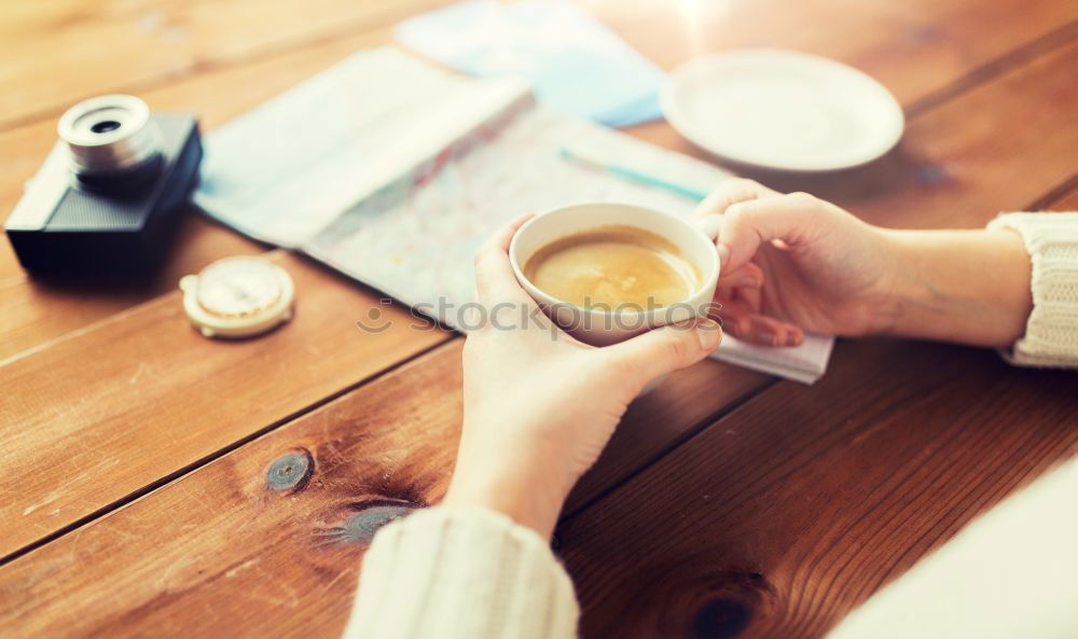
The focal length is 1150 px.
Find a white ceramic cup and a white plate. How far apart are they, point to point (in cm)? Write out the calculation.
White ceramic cup: pixel (621, 317), depth ≈ 50.0 cm
White plate: pixel (783, 109), depth ≈ 75.2 cm
Offset across the image ≈ 18.4 cm
Depth offset = 75.2 - 50.0 = 25.2 cm
Total distance = sqrt(offset across the image^2 + depth offset^2) = sqrt(18.4^2 + 25.2^2) = 31.2 cm
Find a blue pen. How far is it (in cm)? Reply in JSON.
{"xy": [629, 174], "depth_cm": 68.7}
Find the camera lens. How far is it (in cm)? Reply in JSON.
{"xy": [109, 136], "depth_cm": 60.0}
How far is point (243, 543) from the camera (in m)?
0.50
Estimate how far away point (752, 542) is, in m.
0.50
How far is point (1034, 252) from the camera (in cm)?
58.7
